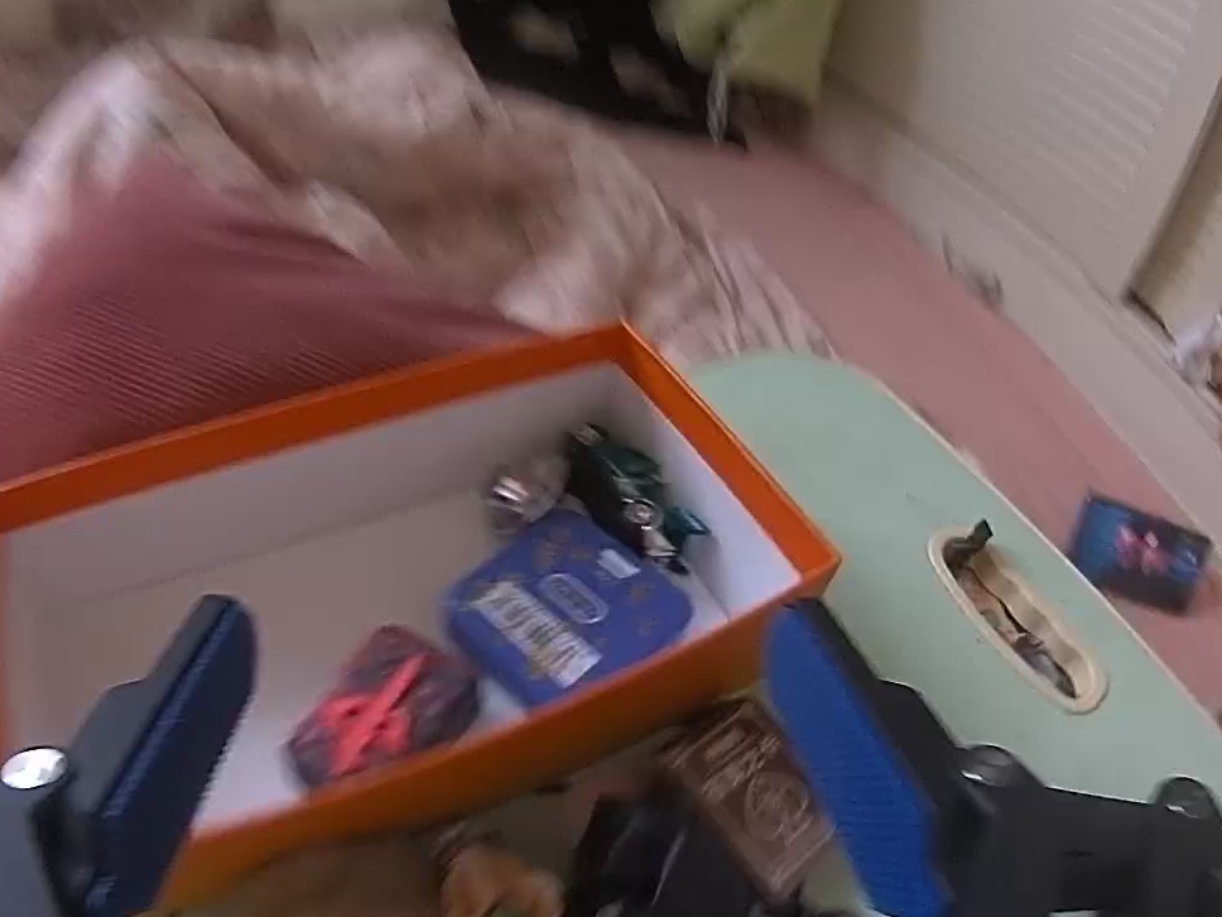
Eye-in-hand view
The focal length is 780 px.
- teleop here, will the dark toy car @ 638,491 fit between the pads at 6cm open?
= yes
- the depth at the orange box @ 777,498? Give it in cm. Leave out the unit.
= 22.6
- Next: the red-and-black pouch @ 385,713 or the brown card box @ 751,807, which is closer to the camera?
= brown card box
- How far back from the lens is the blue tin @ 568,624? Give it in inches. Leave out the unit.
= 9.4
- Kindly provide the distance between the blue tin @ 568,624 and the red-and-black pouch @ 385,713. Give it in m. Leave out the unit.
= 0.064
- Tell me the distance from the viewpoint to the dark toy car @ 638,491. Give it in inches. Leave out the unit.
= 10.4
